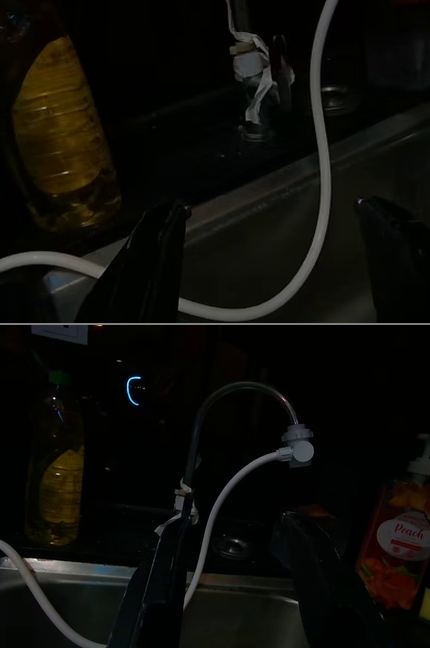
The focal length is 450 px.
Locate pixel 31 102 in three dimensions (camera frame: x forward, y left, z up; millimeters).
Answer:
(359, 146, 47)

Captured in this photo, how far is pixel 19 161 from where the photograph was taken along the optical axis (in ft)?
1.225

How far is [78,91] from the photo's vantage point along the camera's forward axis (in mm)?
367

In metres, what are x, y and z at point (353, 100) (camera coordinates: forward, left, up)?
(0.512, -0.161, 0.072)

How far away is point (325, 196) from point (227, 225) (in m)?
0.103

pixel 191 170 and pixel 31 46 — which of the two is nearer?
pixel 31 46

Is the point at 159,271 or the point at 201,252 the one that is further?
the point at 201,252

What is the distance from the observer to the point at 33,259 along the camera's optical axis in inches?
14.00

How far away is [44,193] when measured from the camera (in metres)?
0.388

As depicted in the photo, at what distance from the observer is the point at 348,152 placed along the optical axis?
18.66 inches

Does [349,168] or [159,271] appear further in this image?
[349,168]

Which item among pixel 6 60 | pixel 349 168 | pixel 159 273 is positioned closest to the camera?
pixel 159 273

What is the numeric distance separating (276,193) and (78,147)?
0.192 metres

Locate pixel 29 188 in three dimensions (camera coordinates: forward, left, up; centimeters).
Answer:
(38.0, 15.6, -2.2)

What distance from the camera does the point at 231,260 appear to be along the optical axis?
429 millimetres

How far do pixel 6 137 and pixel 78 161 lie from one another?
0.059m

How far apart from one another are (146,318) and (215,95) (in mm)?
432

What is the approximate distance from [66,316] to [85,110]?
0.533 ft

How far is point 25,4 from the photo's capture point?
32.5 cm

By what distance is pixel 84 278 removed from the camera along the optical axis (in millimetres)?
370

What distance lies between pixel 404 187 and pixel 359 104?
0.360 ft

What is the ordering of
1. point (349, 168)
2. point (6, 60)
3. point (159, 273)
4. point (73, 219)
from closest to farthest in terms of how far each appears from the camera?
point (159, 273) < point (6, 60) < point (73, 219) < point (349, 168)

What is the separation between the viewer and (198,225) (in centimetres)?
41.3
